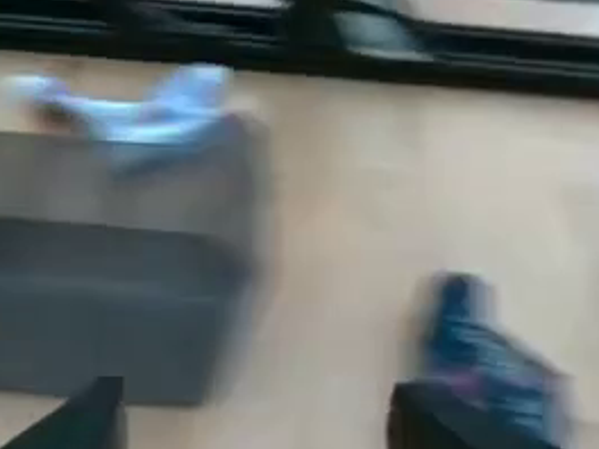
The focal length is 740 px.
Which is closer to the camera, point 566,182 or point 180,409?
point 180,409

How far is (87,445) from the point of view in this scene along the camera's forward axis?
3.04 inches

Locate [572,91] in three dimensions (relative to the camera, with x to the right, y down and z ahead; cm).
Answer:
(21.1, -10.3, 63.2)

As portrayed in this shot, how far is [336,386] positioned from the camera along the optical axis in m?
0.36

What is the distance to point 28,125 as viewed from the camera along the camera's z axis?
495 millimetres

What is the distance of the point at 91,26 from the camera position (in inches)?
22.82

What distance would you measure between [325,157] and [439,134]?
0.09 m

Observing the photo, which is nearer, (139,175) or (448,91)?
(139,175)

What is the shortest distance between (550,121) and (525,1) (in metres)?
0.19

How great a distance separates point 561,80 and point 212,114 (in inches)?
11.38

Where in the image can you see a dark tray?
(30, 277)

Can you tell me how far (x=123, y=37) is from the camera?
0.57 metres

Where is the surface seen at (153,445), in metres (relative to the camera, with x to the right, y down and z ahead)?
(-0.066, 0.099, 0.319)

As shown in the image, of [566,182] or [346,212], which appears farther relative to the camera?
[566,182]

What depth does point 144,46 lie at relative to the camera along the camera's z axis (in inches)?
22.73

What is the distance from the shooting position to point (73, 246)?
411 millimetres

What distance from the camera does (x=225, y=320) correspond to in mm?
297

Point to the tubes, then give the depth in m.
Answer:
(123, 103), 0.532 m

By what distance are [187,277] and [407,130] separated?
0.754 ft
